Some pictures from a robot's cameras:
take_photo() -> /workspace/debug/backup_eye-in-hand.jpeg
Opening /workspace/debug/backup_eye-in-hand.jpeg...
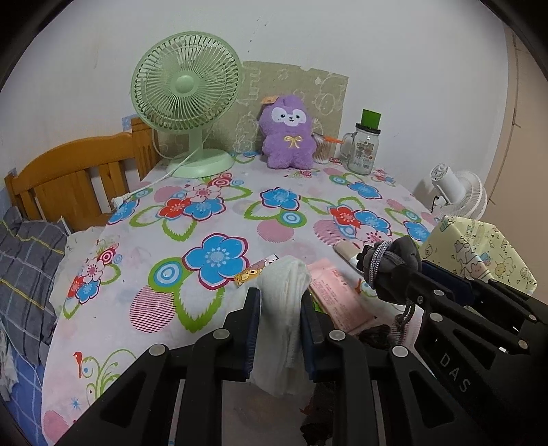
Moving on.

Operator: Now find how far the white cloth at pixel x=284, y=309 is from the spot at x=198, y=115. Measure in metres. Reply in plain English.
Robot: That's roughly 0.383 m.
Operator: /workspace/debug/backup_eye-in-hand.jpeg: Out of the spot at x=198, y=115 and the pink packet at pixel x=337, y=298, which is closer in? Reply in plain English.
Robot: It looks like the pink packet at pixel x=337, y=298 is nearer.
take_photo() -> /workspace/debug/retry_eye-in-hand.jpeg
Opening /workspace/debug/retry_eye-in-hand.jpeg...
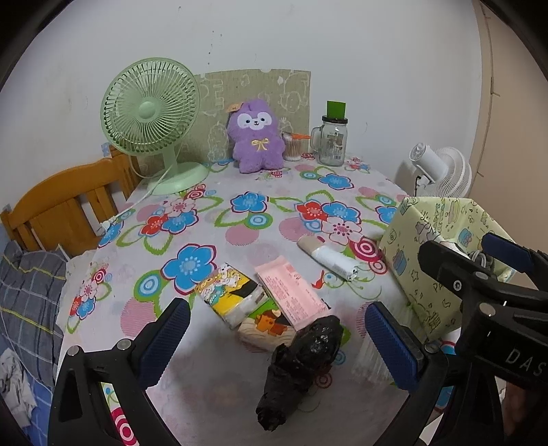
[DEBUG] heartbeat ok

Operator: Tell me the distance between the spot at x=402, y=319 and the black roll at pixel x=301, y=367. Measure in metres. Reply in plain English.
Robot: 0.145 m or so.
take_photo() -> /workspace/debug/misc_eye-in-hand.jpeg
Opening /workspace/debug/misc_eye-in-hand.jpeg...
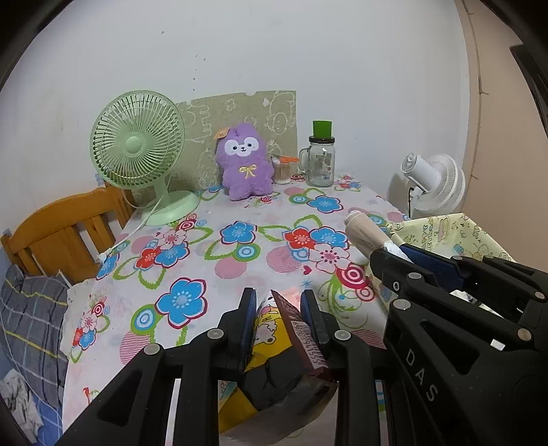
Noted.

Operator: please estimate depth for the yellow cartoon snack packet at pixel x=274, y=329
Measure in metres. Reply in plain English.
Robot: Its depth is about 0.080 m.
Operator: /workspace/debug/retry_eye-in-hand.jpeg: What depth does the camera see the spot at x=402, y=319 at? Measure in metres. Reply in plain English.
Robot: 0.205 m from the camera.
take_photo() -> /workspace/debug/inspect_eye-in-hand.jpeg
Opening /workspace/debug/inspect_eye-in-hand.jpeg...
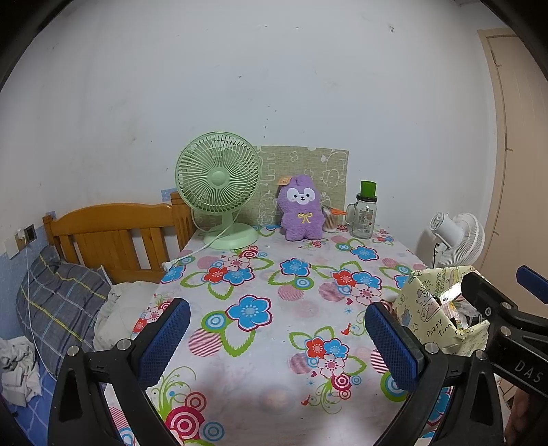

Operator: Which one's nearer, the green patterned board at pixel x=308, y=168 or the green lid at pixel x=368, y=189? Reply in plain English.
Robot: That would be the green lid.
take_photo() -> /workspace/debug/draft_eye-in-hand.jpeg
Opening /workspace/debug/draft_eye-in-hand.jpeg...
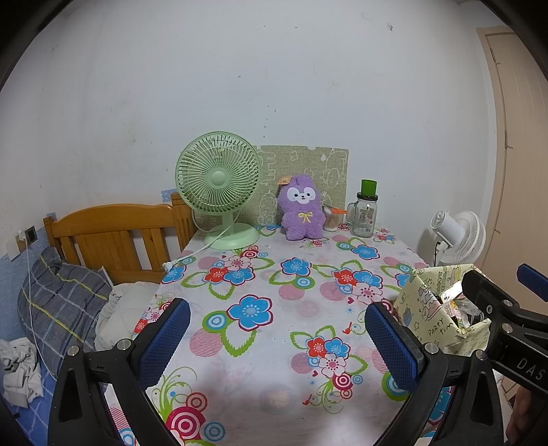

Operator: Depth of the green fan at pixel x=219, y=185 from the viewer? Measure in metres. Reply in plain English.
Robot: The camera is 0.476 m from the green fan at pixel x=219, y=185.
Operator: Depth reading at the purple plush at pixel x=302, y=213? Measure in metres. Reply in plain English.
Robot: Around 0.631 m.
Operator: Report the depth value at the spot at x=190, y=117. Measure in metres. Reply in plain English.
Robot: It's 0.589 m away.
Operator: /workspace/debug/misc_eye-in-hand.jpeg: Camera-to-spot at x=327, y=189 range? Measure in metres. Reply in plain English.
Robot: Estimated at 0.565 m.
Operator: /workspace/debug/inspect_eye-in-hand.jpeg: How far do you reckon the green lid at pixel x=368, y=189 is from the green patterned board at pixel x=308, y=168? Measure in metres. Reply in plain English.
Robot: Straight line: 0.220 m.
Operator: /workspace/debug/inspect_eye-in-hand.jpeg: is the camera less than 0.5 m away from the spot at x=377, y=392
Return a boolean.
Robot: true
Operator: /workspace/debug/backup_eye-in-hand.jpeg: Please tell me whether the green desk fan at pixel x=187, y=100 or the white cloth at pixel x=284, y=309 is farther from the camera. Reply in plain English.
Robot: It's the green desk fan.
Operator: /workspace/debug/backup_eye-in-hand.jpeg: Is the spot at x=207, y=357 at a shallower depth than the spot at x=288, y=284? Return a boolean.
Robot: true
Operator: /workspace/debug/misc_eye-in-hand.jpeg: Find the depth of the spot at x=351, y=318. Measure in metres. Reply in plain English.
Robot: Approximately 0.243 m.
